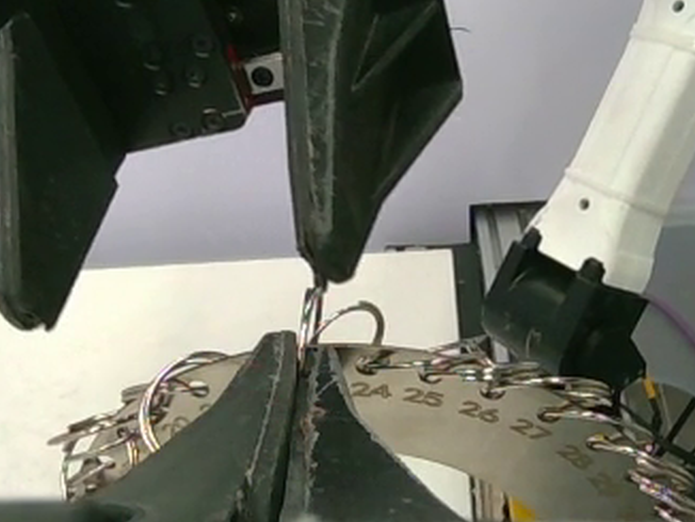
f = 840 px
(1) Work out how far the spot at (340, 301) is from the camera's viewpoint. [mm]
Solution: Its depth is about 753 mm.
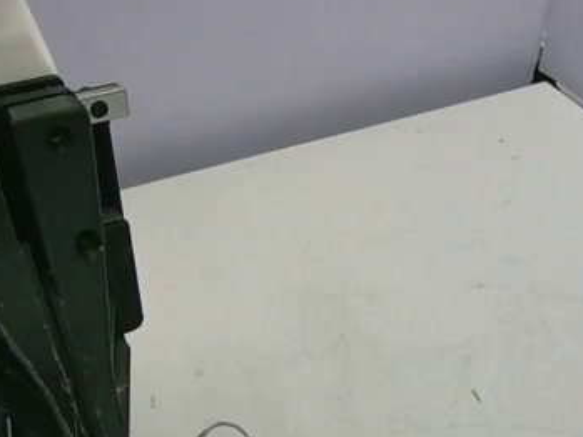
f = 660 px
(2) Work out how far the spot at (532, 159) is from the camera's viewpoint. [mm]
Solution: Its depth is about 764 mm.
